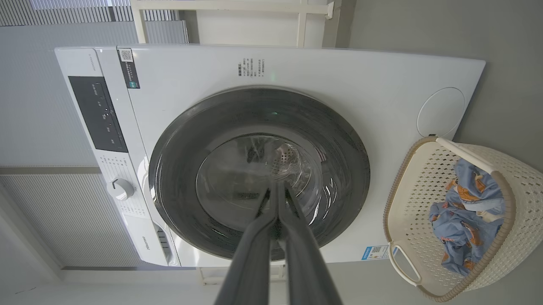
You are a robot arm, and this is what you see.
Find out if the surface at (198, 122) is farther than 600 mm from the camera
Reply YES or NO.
NO
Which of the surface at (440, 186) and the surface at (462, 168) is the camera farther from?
the surface at (440, 186)
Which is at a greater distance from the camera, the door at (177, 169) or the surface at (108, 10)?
the surface at (108, 10)
